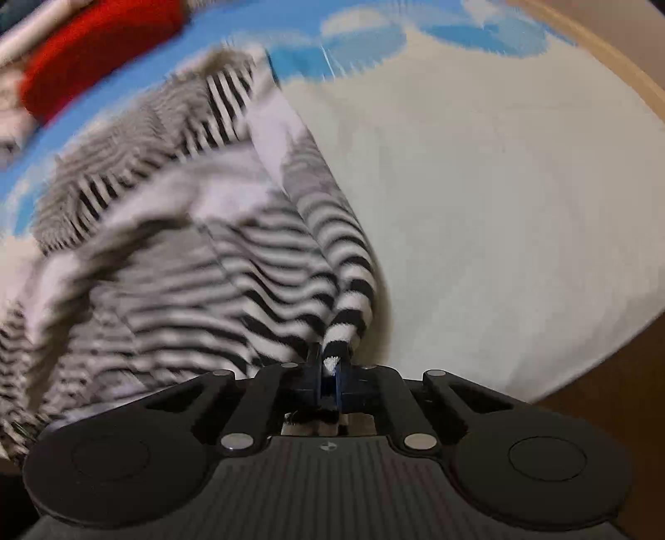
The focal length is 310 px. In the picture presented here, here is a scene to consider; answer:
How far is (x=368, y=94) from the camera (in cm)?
29.0

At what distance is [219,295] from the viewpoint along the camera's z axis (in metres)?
0.203

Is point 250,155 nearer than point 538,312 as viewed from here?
No

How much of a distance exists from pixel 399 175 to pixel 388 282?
0.094 metres

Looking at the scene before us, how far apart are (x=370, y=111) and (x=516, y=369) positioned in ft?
0.859

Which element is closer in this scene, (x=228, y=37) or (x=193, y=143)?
(x=193, y=143)

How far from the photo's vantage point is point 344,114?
280mm

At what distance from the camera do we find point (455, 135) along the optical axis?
0.245 m

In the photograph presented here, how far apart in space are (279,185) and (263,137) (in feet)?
0.227

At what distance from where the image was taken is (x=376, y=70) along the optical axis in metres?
0.312

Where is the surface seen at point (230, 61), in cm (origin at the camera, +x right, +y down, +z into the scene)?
(-13.9, -30.2, 33.6)

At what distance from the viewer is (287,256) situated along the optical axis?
213 millimetres

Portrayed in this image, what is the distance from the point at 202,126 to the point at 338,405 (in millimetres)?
299

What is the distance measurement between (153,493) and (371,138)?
283mm

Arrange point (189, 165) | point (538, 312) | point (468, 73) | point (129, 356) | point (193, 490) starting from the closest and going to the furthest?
point (193, 490)
point (538, 312)
point (129, 356)
point (189, 165)
point (468, 73)

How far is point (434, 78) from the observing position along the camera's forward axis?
290 mm

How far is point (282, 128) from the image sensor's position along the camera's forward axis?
10.81 inches

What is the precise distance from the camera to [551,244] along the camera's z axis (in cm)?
18.7

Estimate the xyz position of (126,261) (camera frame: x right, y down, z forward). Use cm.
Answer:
(-18.2, -1.7, 23.5)

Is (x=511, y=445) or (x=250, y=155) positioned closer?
(x=511, y=445)

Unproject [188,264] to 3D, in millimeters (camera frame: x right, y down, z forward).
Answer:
(-108, -12, 220)

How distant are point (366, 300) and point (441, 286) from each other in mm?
69

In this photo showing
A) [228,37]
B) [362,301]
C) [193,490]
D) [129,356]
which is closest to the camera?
[193,490]
